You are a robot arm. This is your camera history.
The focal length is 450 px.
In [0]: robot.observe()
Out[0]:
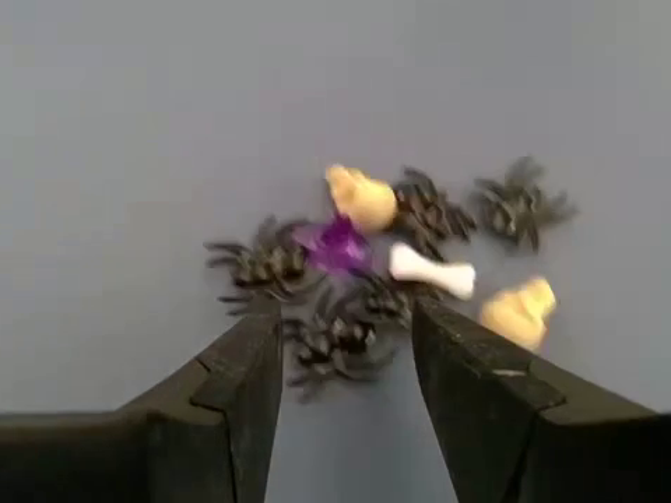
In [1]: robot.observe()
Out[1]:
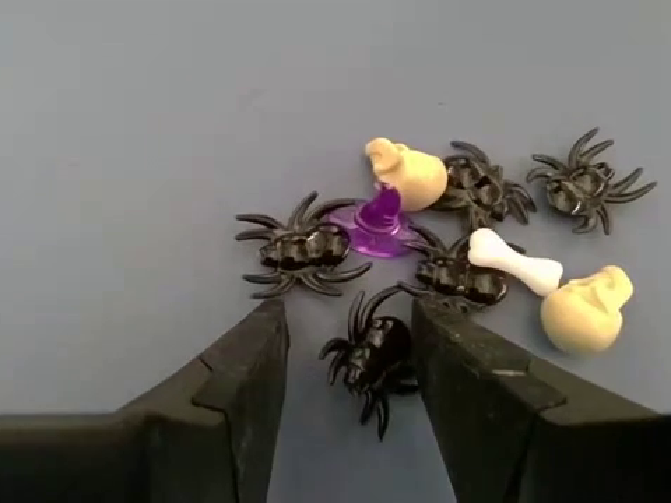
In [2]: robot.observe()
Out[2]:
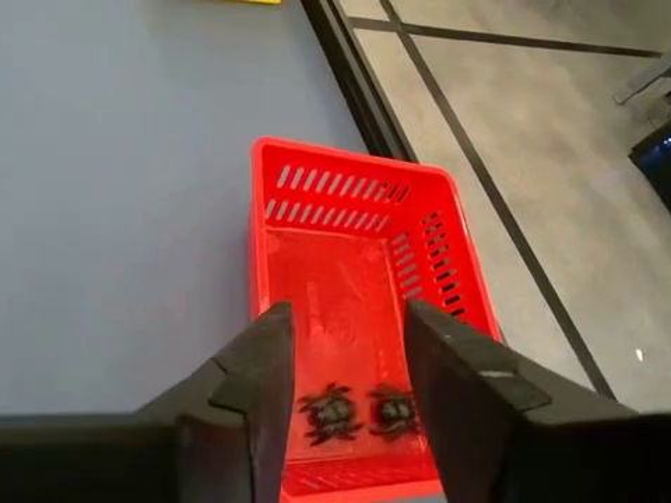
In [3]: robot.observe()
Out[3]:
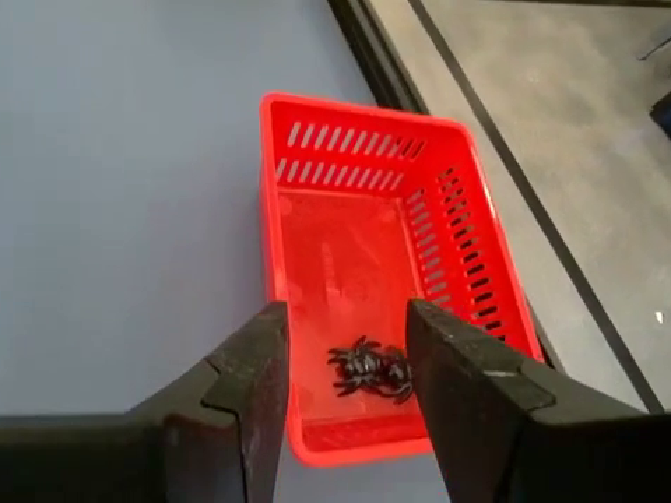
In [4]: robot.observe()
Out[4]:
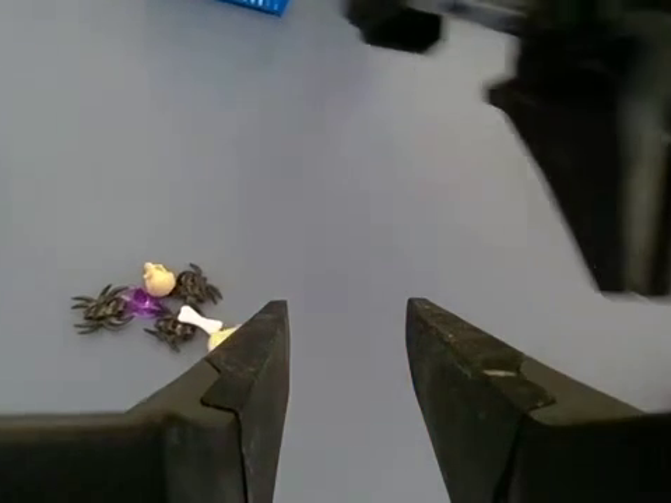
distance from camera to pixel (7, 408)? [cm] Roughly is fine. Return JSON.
{"answer_cm": 21}
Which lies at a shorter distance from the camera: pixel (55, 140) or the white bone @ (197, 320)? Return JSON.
{"answer": "white bone @ (197, 320)"}
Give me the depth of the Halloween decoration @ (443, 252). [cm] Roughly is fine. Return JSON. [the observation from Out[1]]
{"answer_cm": 11}
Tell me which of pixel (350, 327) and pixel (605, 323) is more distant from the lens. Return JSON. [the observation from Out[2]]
{"answer": "pixel (605, 323)"}
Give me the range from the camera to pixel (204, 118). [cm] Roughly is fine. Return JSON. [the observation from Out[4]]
{"answer_cm": 33}
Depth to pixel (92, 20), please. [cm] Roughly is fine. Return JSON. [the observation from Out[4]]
{"answer_cm": 35}
